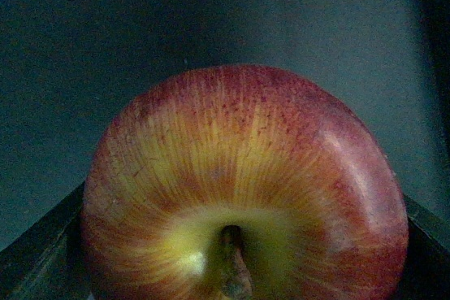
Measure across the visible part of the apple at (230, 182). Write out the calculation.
Physical size ≈ 6.7 cm
Endpoints: (85, 182), (397, 182)
Apparent size = 397 − 85 = 312 px
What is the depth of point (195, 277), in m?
0.066
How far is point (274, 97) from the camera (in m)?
0.063
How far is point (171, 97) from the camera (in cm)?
6.5
